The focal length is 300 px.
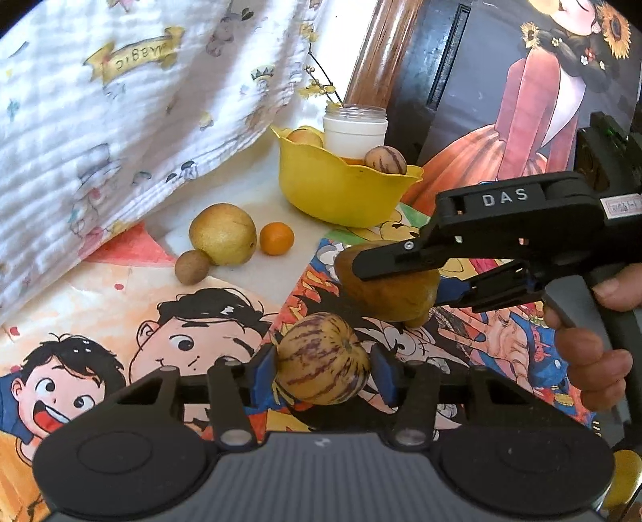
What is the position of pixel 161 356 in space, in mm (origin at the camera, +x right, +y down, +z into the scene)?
(-102, 49, 162)

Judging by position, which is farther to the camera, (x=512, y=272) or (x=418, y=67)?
(x=418, y=67)

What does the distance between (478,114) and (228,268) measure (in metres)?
0.69

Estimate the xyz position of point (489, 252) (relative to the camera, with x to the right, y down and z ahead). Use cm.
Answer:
(8.2, -1.3, 13.2)

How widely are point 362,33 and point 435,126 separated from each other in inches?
12.63

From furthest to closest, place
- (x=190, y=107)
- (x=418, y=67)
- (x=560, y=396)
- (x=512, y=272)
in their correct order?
(x=418, y=67), (x=560, y=396), (x=190, y=107), (x=512, y=272)

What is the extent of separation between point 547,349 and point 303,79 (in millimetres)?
463

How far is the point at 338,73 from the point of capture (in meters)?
0.43

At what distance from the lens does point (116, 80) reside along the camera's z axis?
0.10m

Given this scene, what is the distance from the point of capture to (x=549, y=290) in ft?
0.40

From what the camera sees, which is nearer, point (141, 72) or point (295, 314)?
point (141, 72)

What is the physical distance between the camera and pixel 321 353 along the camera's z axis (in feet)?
0.42

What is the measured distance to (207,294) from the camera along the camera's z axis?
22.0cm

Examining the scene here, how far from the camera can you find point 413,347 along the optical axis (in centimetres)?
23.9

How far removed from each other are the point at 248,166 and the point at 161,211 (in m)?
0.17

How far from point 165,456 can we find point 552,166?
0.90 meters

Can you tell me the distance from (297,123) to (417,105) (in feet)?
1.22

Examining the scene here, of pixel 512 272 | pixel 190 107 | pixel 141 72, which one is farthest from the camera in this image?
pixel 190 107

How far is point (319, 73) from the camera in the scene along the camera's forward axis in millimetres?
356

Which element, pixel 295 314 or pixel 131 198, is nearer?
pixel 131 198

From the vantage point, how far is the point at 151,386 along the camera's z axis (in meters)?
0.08

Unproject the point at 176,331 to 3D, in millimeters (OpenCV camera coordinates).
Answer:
(-99, 36, 181)

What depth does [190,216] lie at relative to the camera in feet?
0.95
